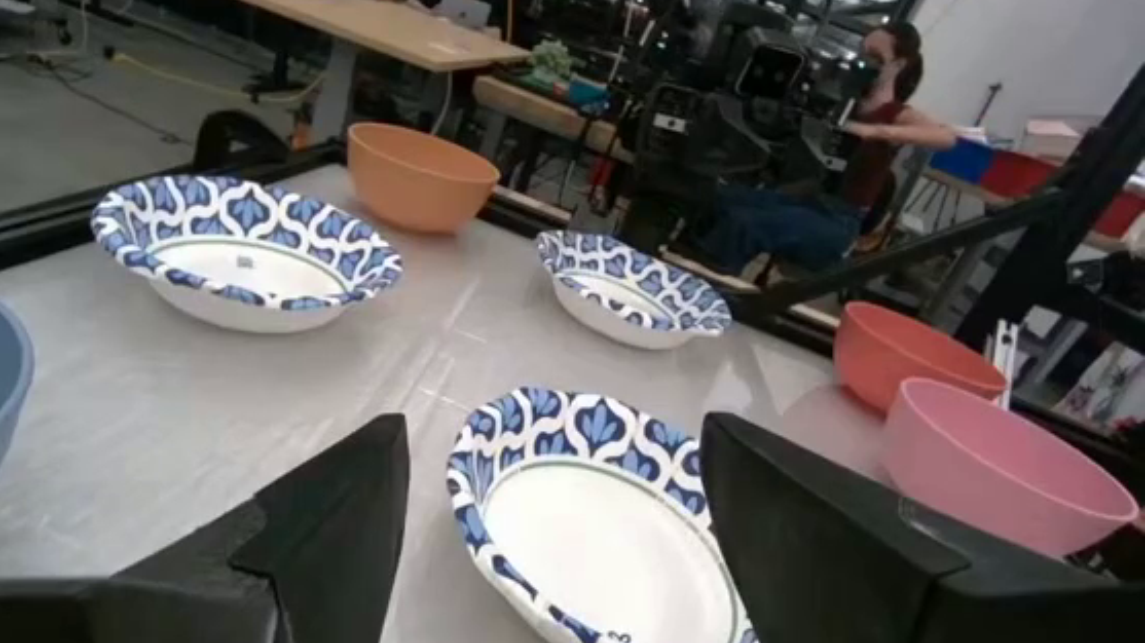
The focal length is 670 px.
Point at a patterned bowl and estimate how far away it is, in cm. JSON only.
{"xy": [251, 253], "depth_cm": 50.0}
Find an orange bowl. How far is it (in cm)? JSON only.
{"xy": [426, 181], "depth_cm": 61.0}
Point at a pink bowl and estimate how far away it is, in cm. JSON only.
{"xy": [977, 465], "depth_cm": 40.5}
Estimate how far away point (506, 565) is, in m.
0.26
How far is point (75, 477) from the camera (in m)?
0.27
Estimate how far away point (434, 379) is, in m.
0.44
